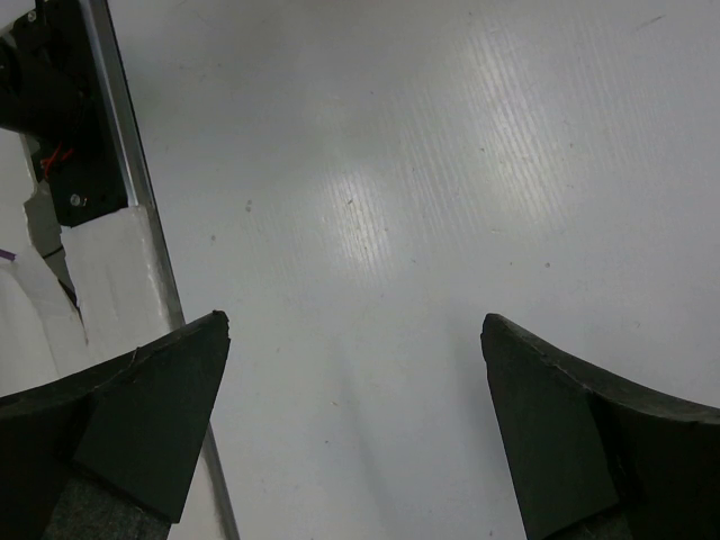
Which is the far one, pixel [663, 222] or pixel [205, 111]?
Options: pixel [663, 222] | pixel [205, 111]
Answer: pixel [205, 111]
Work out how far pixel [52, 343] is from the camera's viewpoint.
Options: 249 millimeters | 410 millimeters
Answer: 410 millimeters
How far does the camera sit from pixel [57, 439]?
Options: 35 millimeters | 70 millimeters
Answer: 70 millimeters
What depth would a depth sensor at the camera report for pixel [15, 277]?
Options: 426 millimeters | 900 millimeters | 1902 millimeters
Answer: 426 millimeters
